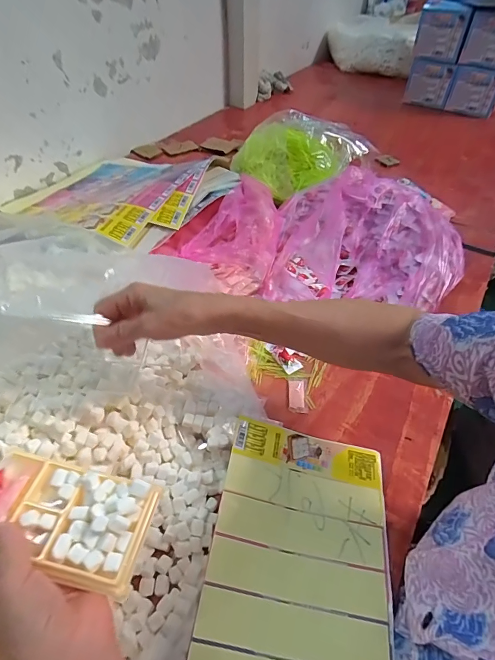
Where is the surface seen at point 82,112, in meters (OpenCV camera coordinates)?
(-0.394, -0.521, 0.908)

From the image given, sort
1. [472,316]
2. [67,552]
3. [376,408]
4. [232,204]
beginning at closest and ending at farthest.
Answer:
[67,552]
[472,316]
[376,408]
[232,204]

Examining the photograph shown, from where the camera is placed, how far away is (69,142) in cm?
90.0

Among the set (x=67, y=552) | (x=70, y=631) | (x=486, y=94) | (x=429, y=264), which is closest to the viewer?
(x=70, y=631)

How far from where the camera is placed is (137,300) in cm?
34.3

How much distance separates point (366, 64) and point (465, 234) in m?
1.321

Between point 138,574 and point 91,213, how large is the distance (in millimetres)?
541

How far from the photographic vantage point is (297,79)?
1.501 meters

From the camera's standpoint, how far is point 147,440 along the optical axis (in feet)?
1.361

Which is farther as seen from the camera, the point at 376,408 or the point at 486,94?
the point at 486,94

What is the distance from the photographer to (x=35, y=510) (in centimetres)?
28.9

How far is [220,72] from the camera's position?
1316 millimetres

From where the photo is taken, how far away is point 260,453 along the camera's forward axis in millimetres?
420

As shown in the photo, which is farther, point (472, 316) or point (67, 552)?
point (472, 316)

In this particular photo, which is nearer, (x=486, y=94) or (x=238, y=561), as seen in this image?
(x=238, y=561)

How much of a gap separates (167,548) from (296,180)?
70.3cm

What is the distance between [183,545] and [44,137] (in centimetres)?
88.2

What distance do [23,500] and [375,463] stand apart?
35.4cm

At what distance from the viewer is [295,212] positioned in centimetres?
67.4

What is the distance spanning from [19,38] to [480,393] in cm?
97.3

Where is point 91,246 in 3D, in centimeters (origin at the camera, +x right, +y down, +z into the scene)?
(-24.6, -13.2, 59.8)

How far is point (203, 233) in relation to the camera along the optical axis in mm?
638

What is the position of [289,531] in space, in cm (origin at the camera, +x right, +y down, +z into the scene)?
(4.2, 20.3, 38.3)
